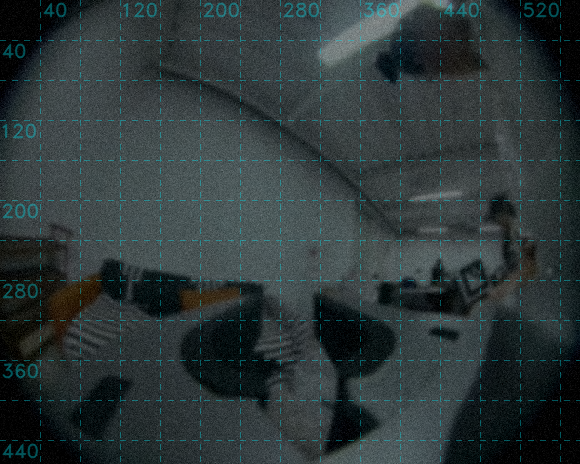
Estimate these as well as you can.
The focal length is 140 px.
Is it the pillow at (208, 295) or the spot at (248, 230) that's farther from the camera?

spot at (248, 230)

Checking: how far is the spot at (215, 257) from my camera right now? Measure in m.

1.20

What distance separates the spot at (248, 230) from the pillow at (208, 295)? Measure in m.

0.74

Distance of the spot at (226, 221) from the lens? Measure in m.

1.29

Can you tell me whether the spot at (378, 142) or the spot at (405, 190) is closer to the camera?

spot at (378, 142)

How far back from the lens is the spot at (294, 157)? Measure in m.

1.91

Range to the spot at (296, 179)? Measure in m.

1.90

